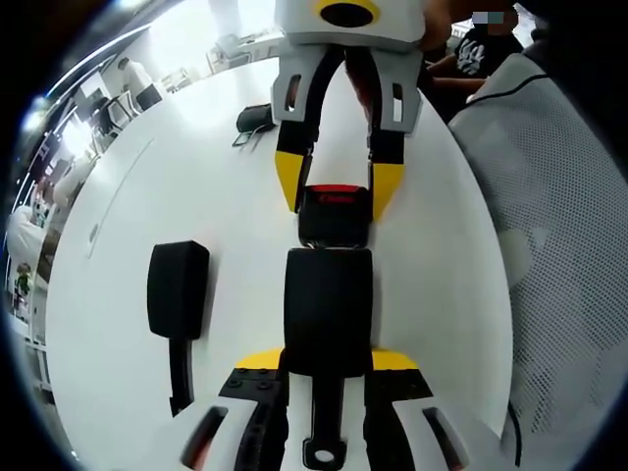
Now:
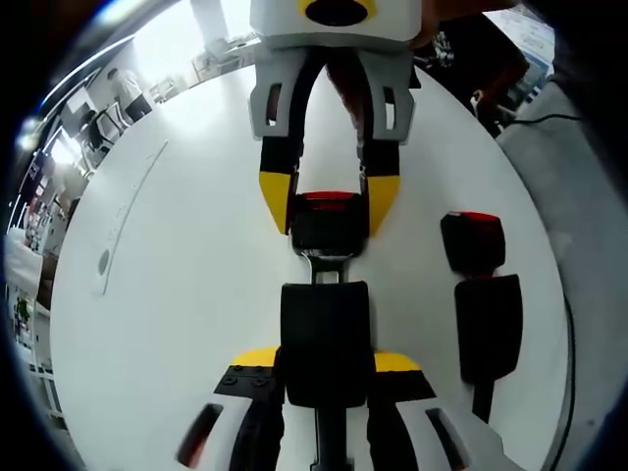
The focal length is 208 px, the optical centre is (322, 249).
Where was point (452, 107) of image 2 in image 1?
hidden
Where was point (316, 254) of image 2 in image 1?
moved
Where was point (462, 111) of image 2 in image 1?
hidden
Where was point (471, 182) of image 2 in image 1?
hidden
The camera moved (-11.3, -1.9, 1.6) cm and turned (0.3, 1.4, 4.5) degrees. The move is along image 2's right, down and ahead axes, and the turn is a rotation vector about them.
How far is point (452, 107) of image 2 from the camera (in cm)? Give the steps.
In image 1: hidden, so can't triangulate
Estimated depth ≈ 23.7 cm
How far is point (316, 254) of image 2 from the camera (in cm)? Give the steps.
In image 1: it moved, so can't triangulate
Estimated depth ≈ 13.9 cm
